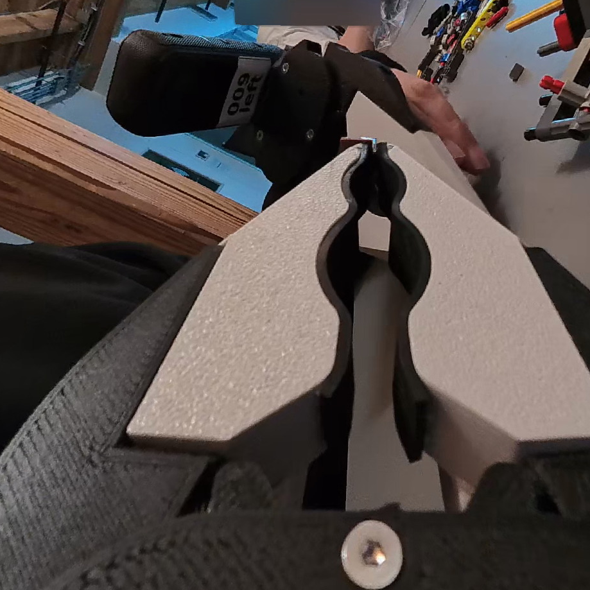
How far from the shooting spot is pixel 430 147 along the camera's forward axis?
204mm

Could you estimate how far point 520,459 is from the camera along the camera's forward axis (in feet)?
0.210

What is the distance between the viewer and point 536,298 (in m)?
0.080

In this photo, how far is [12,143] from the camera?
939 mm

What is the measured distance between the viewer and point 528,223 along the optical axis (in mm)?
194

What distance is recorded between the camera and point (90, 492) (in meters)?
0.068

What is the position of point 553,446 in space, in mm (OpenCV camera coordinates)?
(32, 18, 64)

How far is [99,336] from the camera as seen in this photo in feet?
1.165

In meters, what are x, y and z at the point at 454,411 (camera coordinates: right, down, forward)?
(0.022, 0.014, 0.069)

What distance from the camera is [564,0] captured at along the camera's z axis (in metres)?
0.173

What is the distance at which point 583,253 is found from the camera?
0.155 metres

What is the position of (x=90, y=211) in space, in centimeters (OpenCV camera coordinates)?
(-35.0, -16.5, 98.0)
